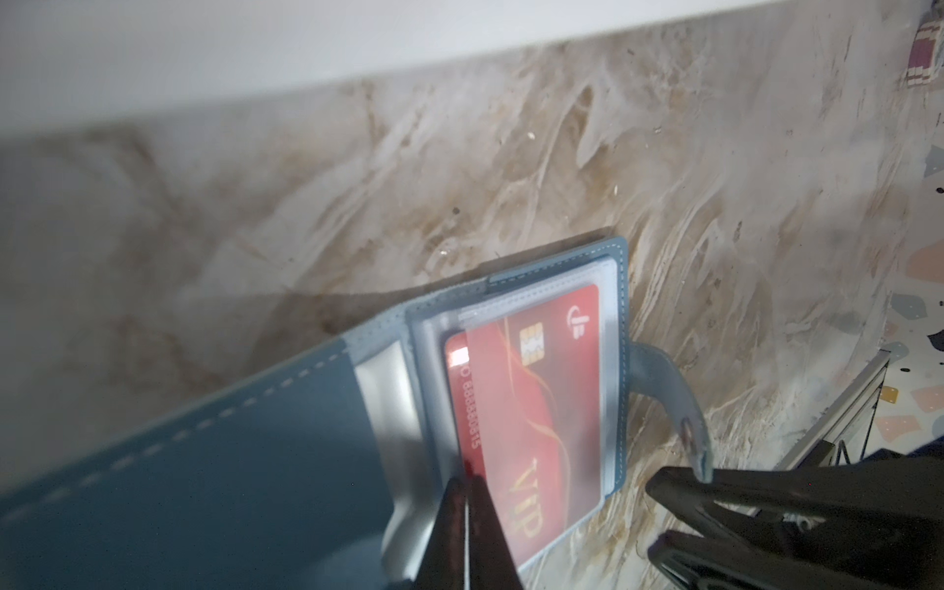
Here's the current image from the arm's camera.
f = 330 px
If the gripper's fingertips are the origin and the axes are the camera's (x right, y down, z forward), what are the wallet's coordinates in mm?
[-27, -30, -31]
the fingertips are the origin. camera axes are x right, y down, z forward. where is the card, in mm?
[17, -36, 2]
